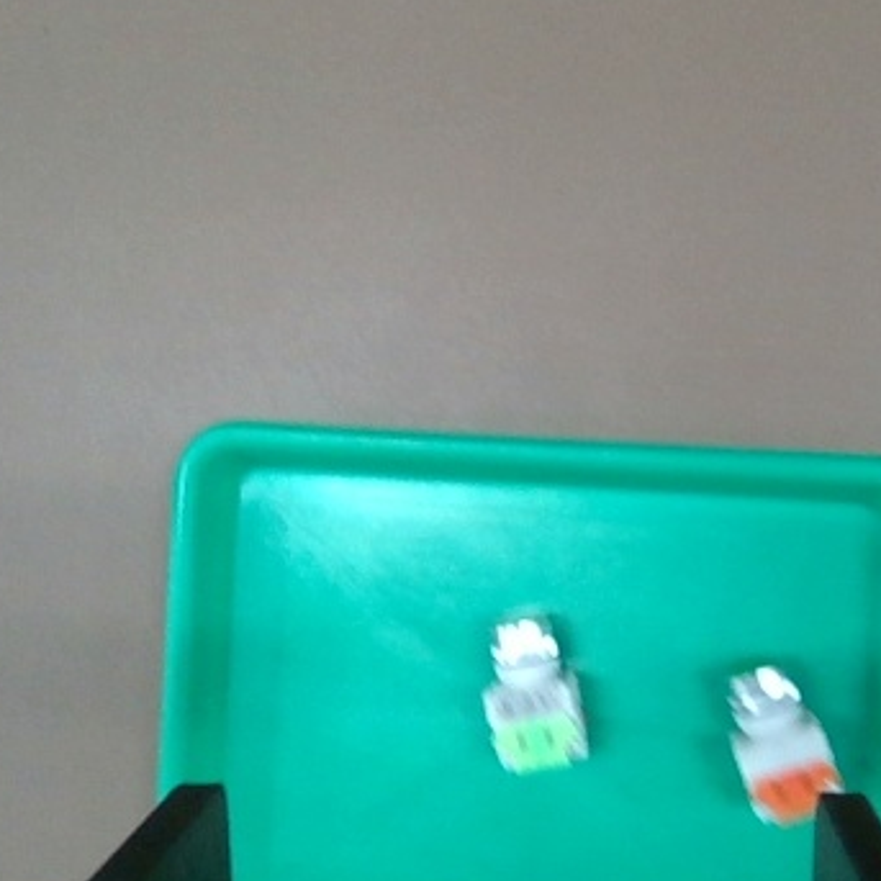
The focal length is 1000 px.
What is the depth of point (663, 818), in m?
0.44
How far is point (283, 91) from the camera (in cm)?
46.5
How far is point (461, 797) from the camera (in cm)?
45.2
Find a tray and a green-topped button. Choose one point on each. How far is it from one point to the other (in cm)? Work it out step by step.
Tray: pixel (348, 617), depth ≈ 45.8 cm
Green-topped button: pixel (538, 699), depth ≈ 41.9 cm
Offset in the image plane ≈ 9.4 cm
Depth offset = 45.8 - 41.9 = 3.9 cm
Distance = √(offset in the image plane² + depth offset²) = √(9.4² + 3.9²) = 10.2 cm
